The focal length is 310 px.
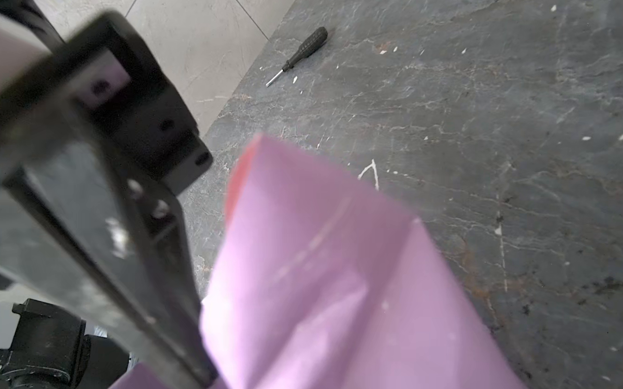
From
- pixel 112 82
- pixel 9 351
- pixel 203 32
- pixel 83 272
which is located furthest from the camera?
pixel 203 32

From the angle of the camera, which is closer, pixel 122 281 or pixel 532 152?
pixel 122 281

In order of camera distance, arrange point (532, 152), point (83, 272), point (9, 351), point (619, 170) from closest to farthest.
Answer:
point (83, 272), point (619, 170), point (532, 152), point (9, 351)

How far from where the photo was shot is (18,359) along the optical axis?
0.258 metres

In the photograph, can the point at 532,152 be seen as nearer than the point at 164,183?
No

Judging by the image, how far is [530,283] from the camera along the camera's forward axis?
0.615 feet

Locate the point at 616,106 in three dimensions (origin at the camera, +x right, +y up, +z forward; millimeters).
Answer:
(176, 47, 207)

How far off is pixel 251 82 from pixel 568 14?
1.288ft

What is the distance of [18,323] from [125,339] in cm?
32.2

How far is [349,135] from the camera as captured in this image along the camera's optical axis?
0.329 meters

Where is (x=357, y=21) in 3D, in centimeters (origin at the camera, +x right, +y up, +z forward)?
(5.3, 19.6, 41.0)

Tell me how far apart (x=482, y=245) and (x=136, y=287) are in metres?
0.205

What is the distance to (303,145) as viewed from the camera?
0.365 metres

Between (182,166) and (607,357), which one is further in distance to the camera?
(607,357)

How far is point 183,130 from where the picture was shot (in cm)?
13.1

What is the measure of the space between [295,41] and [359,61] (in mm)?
156

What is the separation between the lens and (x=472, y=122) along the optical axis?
256 millimetres

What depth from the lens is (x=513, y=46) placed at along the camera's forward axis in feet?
0.870

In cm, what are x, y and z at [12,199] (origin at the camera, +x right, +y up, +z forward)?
(-8.2, -0.1, 7.7)

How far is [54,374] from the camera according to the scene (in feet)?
0.921

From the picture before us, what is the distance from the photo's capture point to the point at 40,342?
0.280m

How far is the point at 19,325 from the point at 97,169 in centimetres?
33.0

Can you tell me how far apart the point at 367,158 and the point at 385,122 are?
3.7 cm
